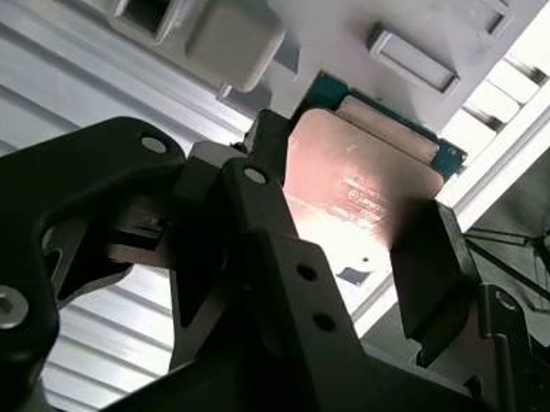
camera to the spot at pixel (70, 2) distance pls
(Unit: cm)
~34.6 centimeters
What is the depth value of the spot at pixel (104, 53)? (Unit: cm)
~36.2 centimeters
The spot at pixel (195, 397) and the spot at pixel (88, 344): which is further from the camera?
the spot at pixel (88, 344)
Which is the closer of the two, the spot at pixel (122, 229) or the spot at pixel (526, 161)?
the spot at pixel (122, 229)
Estimate depth: the spot at pixel (502, 108). (Unit: cm)
~36.5 centimeters
